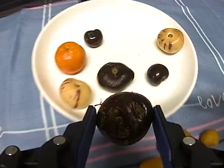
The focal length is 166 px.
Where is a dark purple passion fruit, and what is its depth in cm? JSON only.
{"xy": [125, 118], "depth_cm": 11.1}
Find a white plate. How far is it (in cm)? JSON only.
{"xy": [123, 11], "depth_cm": 31.6}
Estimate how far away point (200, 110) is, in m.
0.229
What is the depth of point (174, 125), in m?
0.094
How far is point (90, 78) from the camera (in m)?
0.240
